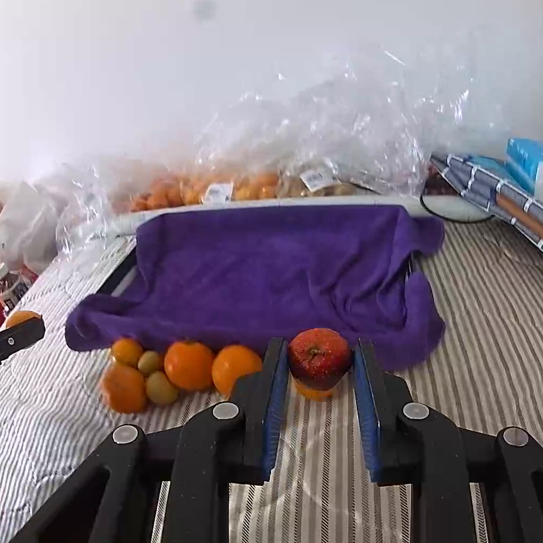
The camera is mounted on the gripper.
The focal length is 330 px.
Which lies at a shorter distance from the camera: the purple towel at <247, 277> or the small red fruit at <318, 352>? The small red fruit.
Width across the small red fruit at <318, 352>, please. Round it. Approx. 2 cm.
What's the straight distance from the purple towel at <247, 277> over to the small red fruit at <318, 352>? Round it. Approx. 25 cm.
